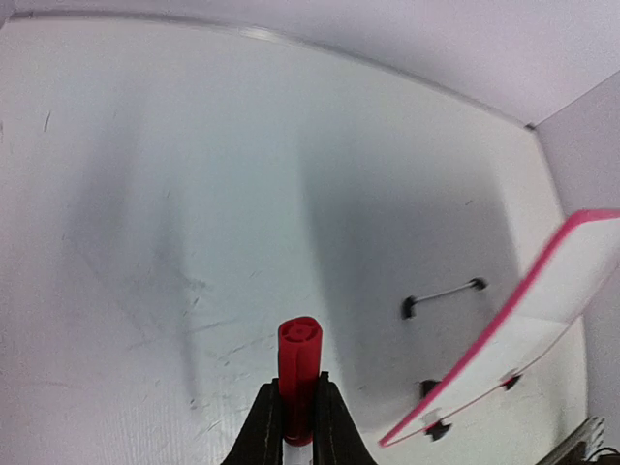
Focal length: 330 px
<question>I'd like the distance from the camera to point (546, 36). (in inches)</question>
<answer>16.8</answer>
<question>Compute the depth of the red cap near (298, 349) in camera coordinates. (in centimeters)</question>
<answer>7.9</answer>
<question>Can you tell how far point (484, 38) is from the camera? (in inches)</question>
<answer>18.1</answer>
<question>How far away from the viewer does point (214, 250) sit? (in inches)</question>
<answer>12.1</answer>
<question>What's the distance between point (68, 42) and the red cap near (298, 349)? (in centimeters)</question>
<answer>48.3</answer>
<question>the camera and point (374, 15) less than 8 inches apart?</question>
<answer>Nope.</answer>
